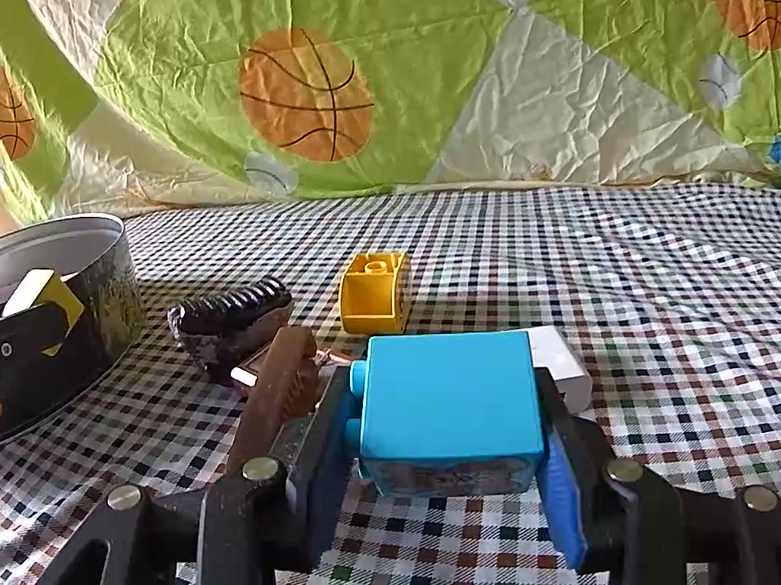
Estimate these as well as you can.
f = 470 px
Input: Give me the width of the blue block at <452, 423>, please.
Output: Roughly 4 centimetres
